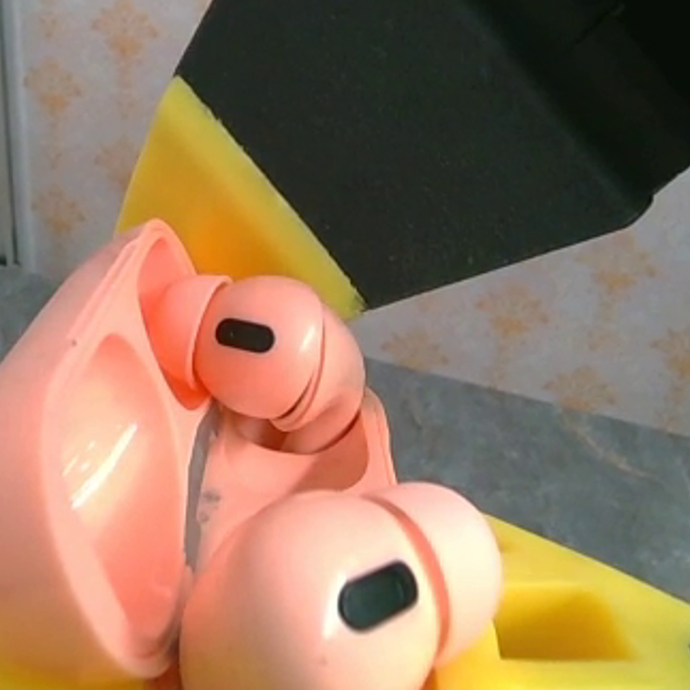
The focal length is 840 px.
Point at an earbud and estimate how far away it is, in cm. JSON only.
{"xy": [321, 616], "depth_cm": 4.8}
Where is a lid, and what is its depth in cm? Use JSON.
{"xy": [56, 488], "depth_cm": 5.0}
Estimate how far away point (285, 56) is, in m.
0.10
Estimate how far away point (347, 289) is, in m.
0.10
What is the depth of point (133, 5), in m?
0.69
